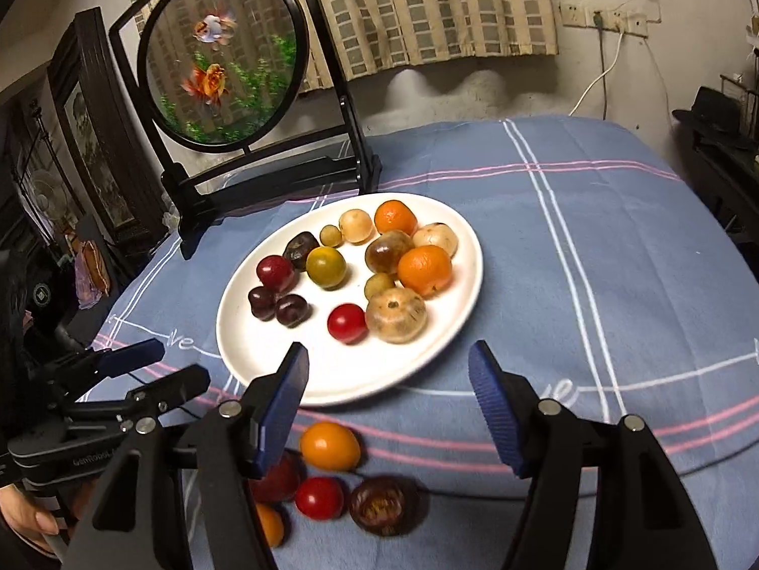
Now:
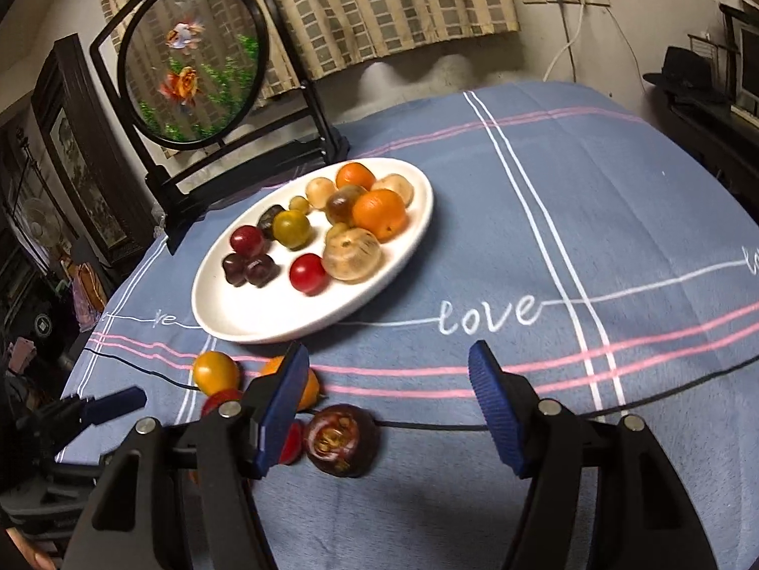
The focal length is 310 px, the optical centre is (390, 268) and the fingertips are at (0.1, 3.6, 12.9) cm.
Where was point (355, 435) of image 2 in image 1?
[400, 504]
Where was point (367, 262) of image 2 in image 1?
[413, 327]
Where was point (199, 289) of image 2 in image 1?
[222, 320]
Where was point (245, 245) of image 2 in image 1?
[274, 278]
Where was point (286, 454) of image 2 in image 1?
[330, 510]
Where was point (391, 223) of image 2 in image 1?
[437, 283]
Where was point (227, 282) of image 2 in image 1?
[252, 315]
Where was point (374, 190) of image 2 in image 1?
[422, 246]
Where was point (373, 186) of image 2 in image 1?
[417, 234]
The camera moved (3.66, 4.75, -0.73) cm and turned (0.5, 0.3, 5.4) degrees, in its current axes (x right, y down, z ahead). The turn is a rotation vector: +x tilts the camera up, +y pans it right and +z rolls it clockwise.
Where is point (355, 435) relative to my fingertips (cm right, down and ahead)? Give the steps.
Same point in image 1: (400, 504)
Lens distortion: too large to triangulate
Depth by eye ≈ 14.3 cm
Right of the camera ≈ -1.8 cm
Down from the camera ≈ 8.6 cm
Offset = (right, down, depth) - fingertips = (-1.8, 8.6, 14.3) - (0.1, 3.6, 12.9) = (-1.9, 5.0, 1.4) cm
Would the fingertips close on that exact spot? no
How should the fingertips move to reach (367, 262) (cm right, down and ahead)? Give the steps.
Same point in image 1: (413, 327)
Lens distortion: small
With the camera's turn undone = (413, 327) rotated by (-0.5, -0.3, -5.4) degrees = (417, 327)
Parallax in y = 327 - 262 = 65 px
Pixels from centre = 327 - 268 = 59 px
Depth = (focal length · move down - pixels from centre · move ahead) / parallax = (310 · 4.75 - 59 · (-0.73)) / 65 = (1472.5 - (-43.07)) / 65 = 1515.57 / 65 = 23.3 cm
Right of the camera = (x - centre x) · depth / focal length = (367 - 390) · 23.3 / 310 = -1.7 cm
Down from the camera = (y - centre y) · depth / focal length = (262 - 268) · 23.3 / 310 = -0.5 cm
Offset = (right, down, depth) - fingertips = (-1.7, -0.5, 23.3) - (0.1, 3.6, 12.9) = (-1.8, -4.1, 10.4) cm
Would the fingertips close on that exact spot? no
